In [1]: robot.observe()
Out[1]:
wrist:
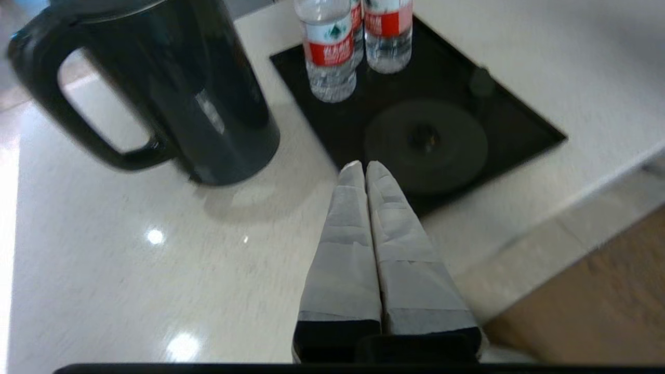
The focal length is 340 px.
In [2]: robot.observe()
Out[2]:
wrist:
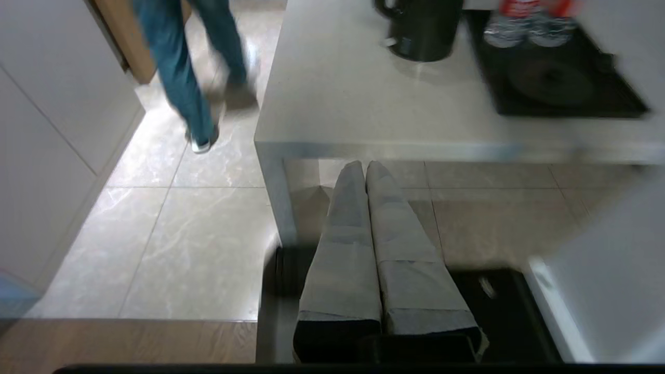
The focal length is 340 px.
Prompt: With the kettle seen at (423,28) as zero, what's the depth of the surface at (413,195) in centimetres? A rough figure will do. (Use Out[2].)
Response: 93

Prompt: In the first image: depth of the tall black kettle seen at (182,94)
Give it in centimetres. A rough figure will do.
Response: 33

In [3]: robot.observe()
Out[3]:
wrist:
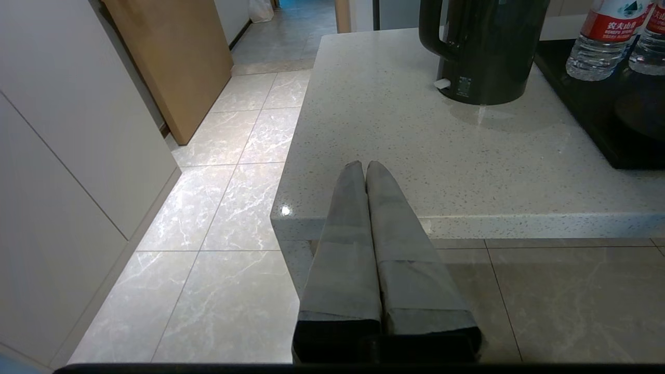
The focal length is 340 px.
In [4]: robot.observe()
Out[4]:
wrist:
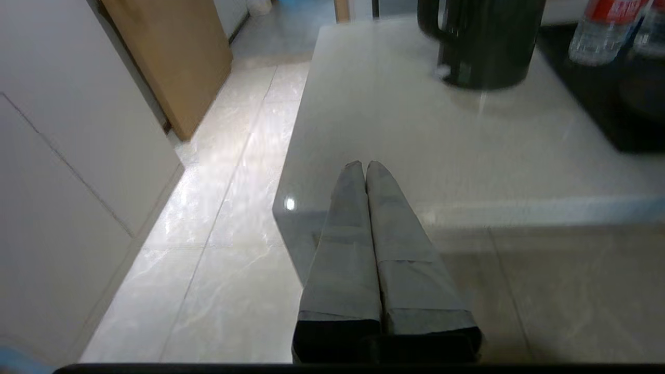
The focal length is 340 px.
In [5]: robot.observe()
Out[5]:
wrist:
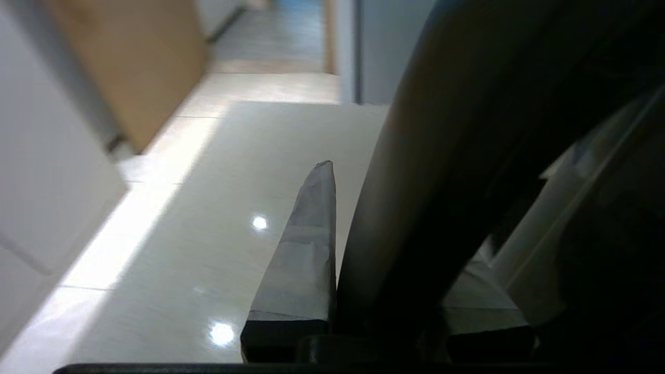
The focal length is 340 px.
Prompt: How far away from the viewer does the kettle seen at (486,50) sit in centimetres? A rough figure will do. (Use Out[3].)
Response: 48

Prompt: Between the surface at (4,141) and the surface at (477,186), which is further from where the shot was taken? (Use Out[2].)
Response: surface at (477,186)

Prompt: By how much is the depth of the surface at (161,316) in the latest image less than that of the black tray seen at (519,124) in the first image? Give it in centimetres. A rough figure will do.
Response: 6

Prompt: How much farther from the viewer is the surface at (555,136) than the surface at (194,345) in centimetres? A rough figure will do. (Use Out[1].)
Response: 6

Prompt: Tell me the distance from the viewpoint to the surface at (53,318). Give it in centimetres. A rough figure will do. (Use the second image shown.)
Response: 130

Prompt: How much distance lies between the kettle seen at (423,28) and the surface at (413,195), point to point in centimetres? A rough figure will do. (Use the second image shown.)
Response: 101

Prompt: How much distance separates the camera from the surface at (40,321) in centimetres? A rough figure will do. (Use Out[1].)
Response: 39

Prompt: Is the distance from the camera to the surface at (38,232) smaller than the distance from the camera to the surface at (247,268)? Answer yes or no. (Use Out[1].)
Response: no

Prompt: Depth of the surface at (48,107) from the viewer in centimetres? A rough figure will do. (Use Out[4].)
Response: 121

